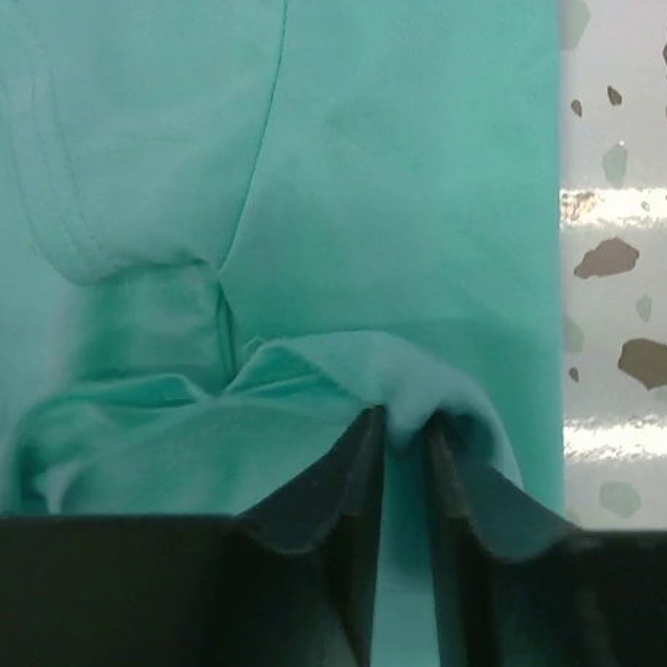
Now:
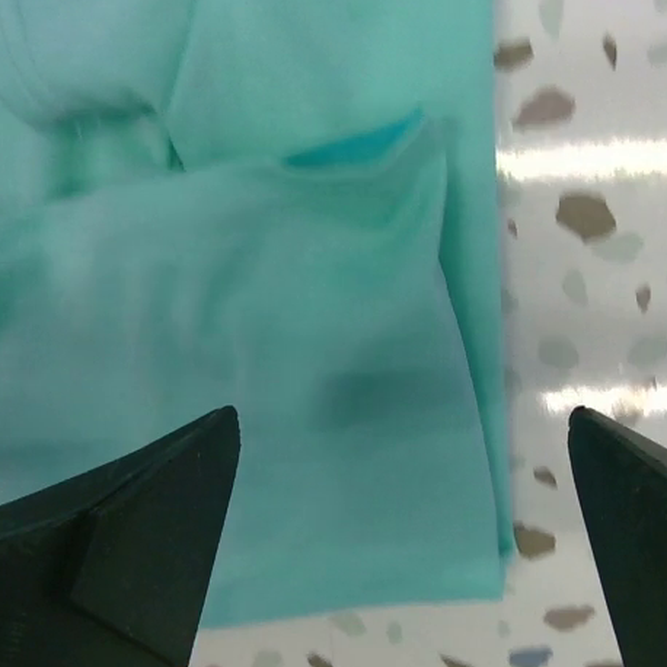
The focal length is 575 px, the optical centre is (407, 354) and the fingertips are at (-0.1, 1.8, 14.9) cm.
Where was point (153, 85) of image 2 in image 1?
[207, 238]
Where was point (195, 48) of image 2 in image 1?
[253, 203]
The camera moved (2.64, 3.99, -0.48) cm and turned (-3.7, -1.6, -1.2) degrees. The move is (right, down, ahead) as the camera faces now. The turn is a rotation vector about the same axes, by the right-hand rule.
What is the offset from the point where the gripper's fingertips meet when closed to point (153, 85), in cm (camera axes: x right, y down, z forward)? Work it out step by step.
In image 1: (207, 238)
Lens distortion: small
Corrected for the turn = (207, 238) rotated by (3.7, 1.6, 1.2) degrees = (225, 196)
Shift in y = 196 - 85 = 111 px
Pixels from centre = 196 - 354 = -158 px
Depth = (focal length * move down - pixels from centre * move ahead) / shift = (575 * 3.99 - (-158) * (-0.48)) / 111 = (2294.25 - 75.84) / 111 = 2218.41 / 111 = 20.0 cm
Right of the camera = (x - centre x) * depth / focal length = (153 - 407) * 20.0 / 575 = -8.8 cm
Down from the camera = (y - centre y) * depth / focal length = (85 - 354) * 20.0 / 575 = -9.4 cm
From the fingertips = (right, down, depth) - fingertips = (-8.8, -9.4, 20.0) - (-0.1, 1.8, 14.9) = (-8.7, -11.2, 5.1) cm
Would closing now pinch that exact spot? no
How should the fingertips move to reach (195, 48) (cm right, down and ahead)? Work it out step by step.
In image 1: (253, 203)
Lens distortion: small
Corrected for the turn = (253, 203) rotated by (3.7, 1.6, 1.2) degrees = (271, 161)
Shift in y = 161 - 48 = 113 px
Pixels from centre = 161 - 354 = -193 px
Depth = (focal length * move down - pixels from centre * move ahead) / shift = (575 * 3.99 - (-193) * (-0.48)) / 113 = (2294.25 - 92.64) / 113 = 2201.61 / 113 = 19.5 cm
Right of the camera: about -7.3 cm
Down from the camera: about -10.5 cm
From the fingertips = (right, down, depth) - fingertips = (-7.3, -10.5, 19.5) - (-0.1, 1.8, 14.9) = (-7.2, -12.3, 4.6) cm
Would closing now pinch that exact spot? no
